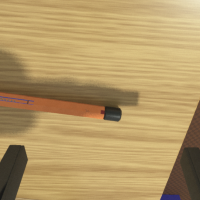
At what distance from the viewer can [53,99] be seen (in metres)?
0.15

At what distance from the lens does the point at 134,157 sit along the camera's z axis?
0.18m

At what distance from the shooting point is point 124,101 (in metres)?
0.15

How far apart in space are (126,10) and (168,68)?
43 mm

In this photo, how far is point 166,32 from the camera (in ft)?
0.42

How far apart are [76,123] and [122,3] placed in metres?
0.08

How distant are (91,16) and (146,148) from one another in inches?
4.08

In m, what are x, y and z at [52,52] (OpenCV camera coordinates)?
(-0.026, -0.026, 0.132)

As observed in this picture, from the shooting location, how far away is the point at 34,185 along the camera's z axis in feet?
0.66

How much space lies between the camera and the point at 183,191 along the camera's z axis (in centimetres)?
158.1

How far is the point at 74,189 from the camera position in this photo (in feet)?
0.68

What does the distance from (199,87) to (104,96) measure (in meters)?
0.06

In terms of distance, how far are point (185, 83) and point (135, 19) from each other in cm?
5.1

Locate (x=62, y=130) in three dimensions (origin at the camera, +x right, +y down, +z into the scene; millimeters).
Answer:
(-26, 21, 166)

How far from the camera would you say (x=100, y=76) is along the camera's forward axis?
142 millimetres

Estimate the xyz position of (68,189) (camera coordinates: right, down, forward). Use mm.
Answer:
(-26, 75, 206)

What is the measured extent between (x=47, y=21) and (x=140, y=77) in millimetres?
60

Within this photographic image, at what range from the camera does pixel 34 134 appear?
16.8cm
